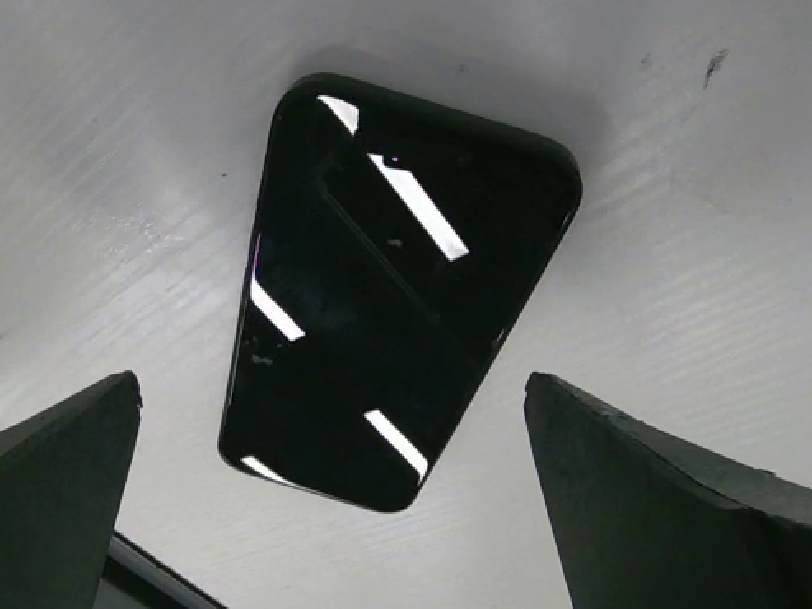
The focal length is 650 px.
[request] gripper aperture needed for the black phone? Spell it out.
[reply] Seven centimetres.
